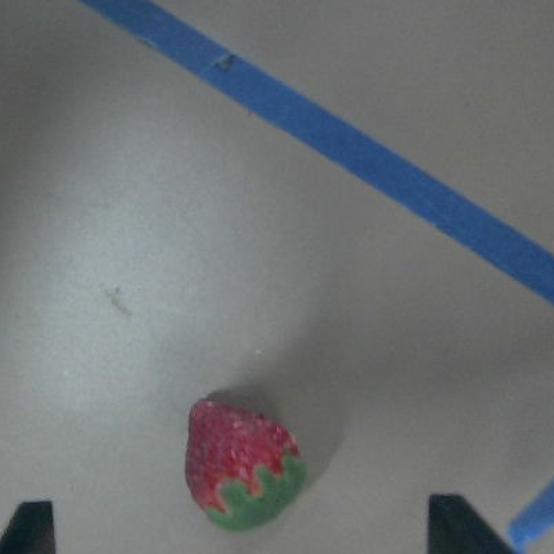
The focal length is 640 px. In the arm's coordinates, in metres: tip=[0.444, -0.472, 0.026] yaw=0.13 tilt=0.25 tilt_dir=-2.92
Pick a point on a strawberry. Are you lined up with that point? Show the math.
Strawberry: at (247, 470)
Going straight down, the gripper lands at: (238, 516)
Offset right in the image: about 0.002 m
Offset up in the image: about 0.012 m
Image right, in the arm's axes = (cos(yaw), sin(yaw)) = (cos(0.13), sin(0.13)) = (0.992, 0.130)
Image up, in the arm's axes = (-sin(yaw), cos(yaw)) = (-0.130, 0.992)
Move = offset right * image right + offset up * image up = 0.002 * (0.992, 0.130) + 0.012 * (-0.130, 0.992) = (0.000, 0.012) m
New position = tip + move = (0.444, -0.472) + (0.000, 0.012) = (0.444, -0.460) m
Distance to move = sqrt(0.000^2 + 0.012^2) = 0.012 m
Lined up (within 0.02 m)? 0.012 < 0.02, so yes
